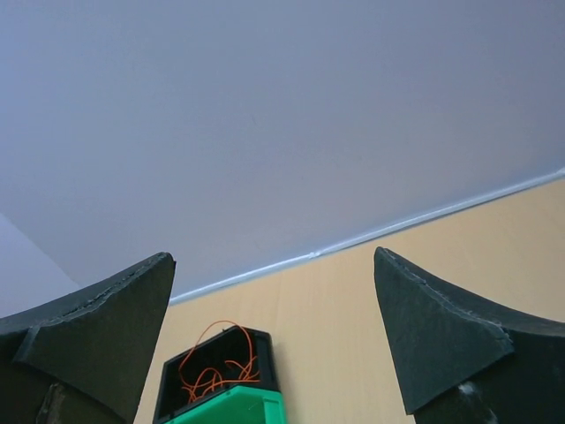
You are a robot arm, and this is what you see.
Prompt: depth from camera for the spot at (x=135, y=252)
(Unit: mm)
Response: ~853 mm

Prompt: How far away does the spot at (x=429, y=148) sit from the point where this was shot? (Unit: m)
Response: ~0.630 m

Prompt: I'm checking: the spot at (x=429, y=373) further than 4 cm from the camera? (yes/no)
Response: yes

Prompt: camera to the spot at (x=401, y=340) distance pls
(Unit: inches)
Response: ~4.6 in

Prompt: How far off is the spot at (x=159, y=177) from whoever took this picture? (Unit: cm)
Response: ~72.7 cm

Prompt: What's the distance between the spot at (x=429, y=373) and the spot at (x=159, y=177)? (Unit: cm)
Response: ~71.1 cm

